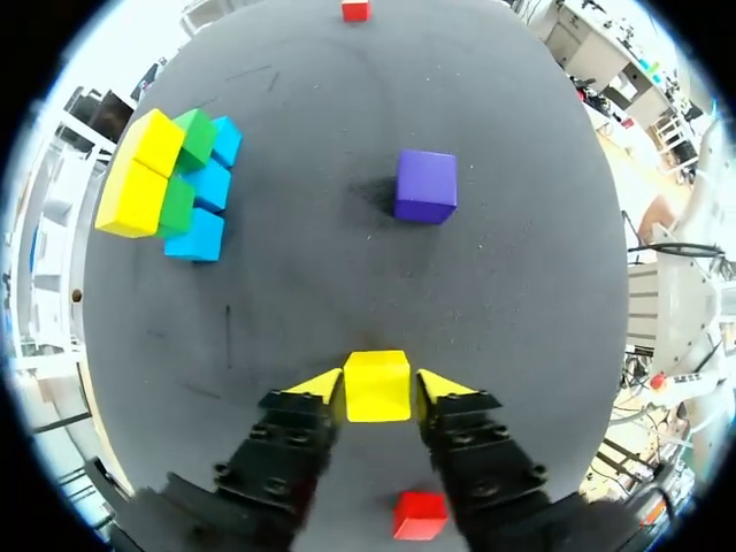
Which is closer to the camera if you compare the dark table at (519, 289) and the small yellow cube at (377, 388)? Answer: The small yellow cube.
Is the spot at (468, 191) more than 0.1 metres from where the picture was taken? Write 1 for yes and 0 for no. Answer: 1
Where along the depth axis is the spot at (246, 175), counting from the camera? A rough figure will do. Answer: 0.14 metres.
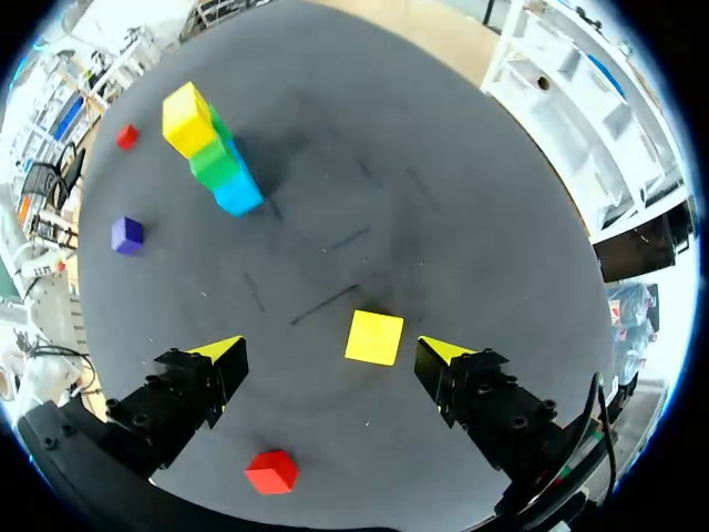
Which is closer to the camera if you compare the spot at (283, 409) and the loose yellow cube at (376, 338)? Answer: The loose yellow cube at (376, 338).
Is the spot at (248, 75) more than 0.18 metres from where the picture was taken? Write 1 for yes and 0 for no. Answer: 1
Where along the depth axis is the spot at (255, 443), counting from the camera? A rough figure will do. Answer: 0.15 metres.
